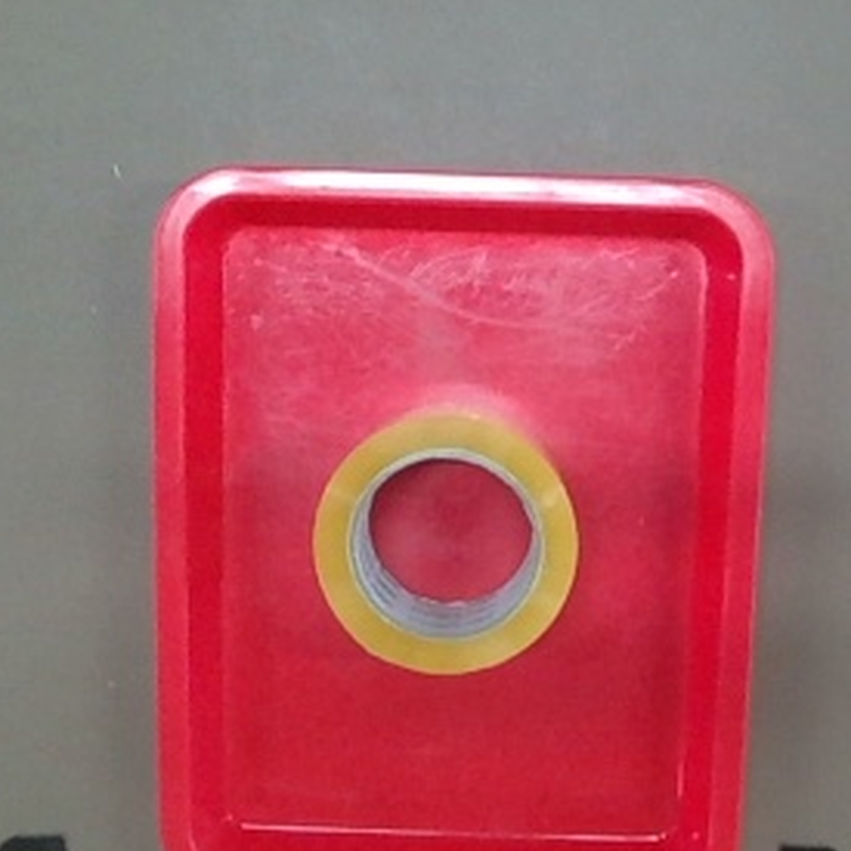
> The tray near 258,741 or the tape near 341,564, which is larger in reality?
The tray
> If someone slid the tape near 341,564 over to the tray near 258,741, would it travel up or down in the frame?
Down
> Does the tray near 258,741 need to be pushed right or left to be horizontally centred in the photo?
Right
